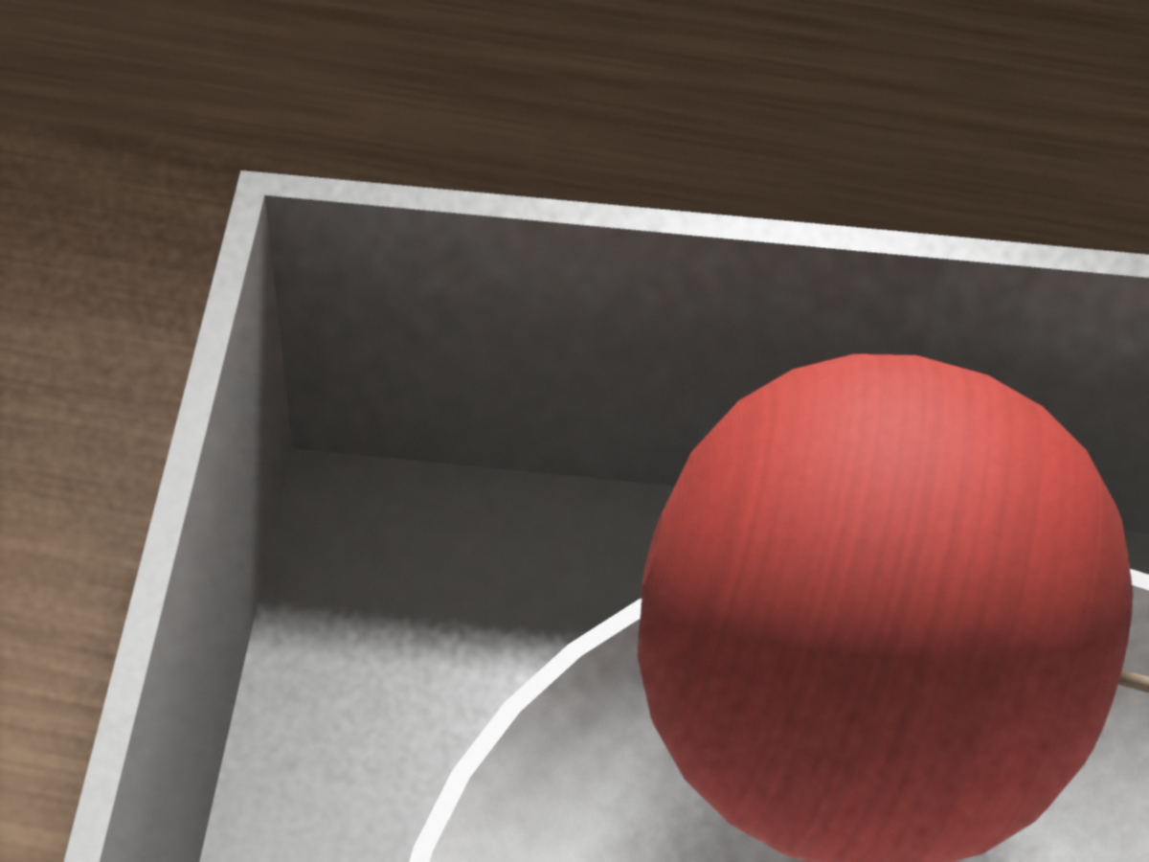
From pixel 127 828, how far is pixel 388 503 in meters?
0.13

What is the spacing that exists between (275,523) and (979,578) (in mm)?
178

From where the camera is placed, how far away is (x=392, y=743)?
556 mm

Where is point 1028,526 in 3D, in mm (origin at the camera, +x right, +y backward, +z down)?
(67, -455, 14)

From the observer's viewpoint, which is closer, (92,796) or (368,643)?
(92,796)

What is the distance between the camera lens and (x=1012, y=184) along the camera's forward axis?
644 millimetres

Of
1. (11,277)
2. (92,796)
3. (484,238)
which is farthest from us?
(11,277)

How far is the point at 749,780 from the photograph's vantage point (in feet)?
1.52

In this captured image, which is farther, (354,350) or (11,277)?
(11,277)

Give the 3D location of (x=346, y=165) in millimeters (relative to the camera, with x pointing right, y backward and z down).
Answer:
(-48, -647, -55)

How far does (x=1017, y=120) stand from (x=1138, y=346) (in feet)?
0.40

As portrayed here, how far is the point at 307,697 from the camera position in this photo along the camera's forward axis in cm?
56.2

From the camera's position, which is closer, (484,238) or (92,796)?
(92,796)

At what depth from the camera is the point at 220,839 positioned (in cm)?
54.4

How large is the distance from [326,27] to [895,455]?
255 mm

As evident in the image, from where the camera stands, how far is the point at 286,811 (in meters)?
0.55

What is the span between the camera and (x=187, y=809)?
0.52 meters

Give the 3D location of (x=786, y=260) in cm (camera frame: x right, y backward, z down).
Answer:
(3.7, -53.7, -3.0)

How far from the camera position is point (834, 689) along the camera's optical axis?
0.45m

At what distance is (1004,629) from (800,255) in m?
0.11

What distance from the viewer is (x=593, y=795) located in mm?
520

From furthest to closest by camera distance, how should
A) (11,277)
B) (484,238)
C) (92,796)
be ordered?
(11,277)
(484,238)
(92,796)

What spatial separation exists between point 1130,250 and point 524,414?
13.8 cm
